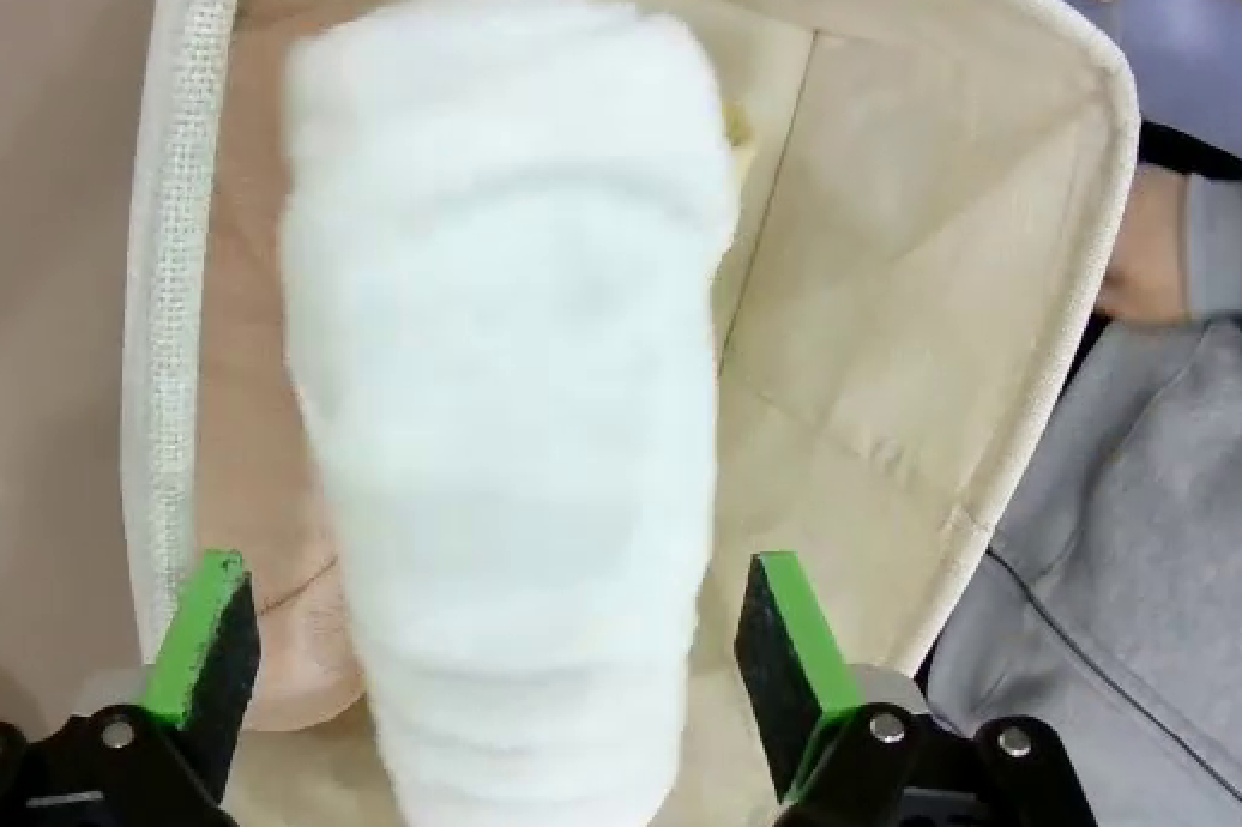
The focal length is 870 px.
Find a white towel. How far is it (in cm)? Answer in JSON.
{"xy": [507, 226], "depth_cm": 13.3}
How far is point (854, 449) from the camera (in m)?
0.273
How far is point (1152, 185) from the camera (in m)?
0.366
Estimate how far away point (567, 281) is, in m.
0.139
